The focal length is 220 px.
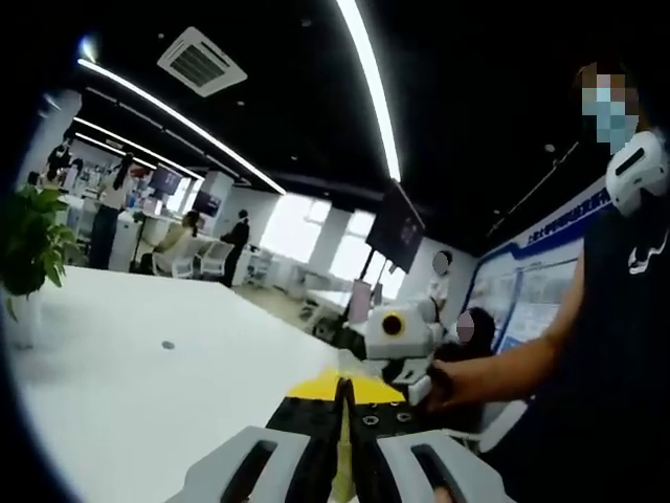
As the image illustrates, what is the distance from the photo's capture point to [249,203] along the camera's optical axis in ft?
17.11

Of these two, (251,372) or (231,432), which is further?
(251,372)

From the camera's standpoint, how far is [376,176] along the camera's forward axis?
344.8cm

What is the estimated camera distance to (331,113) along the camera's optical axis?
2200 mm

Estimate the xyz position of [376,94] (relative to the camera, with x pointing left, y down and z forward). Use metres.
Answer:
(-0.239, -1.393, 1.321)

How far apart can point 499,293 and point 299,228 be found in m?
4.17

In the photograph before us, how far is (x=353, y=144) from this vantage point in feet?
9.01

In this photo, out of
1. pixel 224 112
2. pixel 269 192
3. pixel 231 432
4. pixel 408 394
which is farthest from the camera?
pixel 269 192

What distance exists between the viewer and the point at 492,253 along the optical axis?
10.465ft

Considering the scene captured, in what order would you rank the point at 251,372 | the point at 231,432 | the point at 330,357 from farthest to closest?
the point at 330,357 > the point at 251,372 > the point at 231,432

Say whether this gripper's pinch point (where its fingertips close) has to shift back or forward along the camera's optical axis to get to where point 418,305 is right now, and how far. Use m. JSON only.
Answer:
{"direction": "forward", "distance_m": 0.128}

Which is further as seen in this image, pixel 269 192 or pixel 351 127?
pixel 269 192

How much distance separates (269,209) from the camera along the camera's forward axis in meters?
5.08

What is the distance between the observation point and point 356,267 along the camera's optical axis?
450.9 centimetres

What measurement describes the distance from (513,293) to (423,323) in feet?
8.19

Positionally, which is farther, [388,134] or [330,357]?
[388,134]

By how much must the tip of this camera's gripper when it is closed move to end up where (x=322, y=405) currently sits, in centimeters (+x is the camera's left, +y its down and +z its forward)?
(0.6, 0.1, -5.0)

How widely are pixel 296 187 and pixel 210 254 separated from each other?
2840mm

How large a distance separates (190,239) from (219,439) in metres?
2.46

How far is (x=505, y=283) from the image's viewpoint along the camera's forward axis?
2297 mm

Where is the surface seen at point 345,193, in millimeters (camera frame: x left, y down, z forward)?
(2, -1535, 4162)

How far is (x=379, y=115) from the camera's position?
1.57 meters

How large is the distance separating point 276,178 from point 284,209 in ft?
2.87

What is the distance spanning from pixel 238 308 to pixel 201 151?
16.366 ft

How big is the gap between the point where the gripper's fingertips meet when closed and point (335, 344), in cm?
101.5

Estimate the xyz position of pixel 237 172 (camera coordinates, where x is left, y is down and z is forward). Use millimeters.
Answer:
(2752, -2505, 4697)

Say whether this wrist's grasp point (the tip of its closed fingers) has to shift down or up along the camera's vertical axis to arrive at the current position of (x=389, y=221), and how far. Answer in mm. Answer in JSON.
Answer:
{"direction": "up", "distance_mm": 298}
